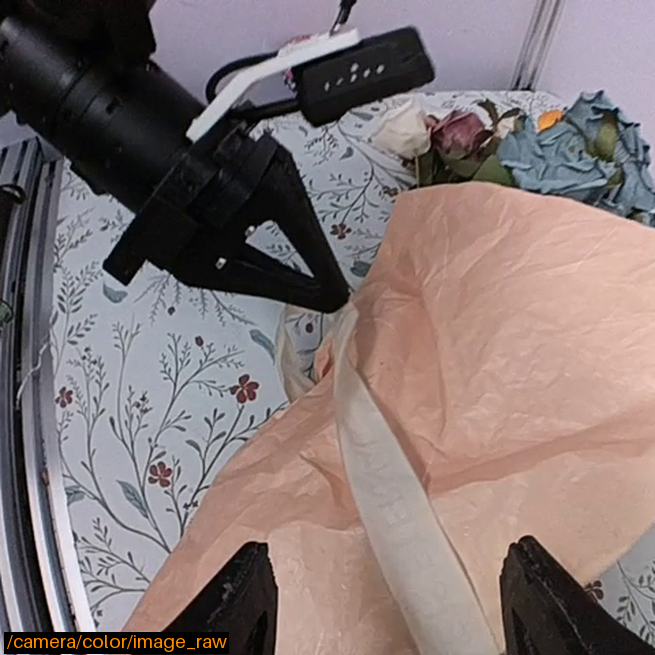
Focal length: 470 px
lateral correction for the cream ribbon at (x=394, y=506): 0.003 meters right.
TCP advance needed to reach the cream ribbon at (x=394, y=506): 0.043 meters.
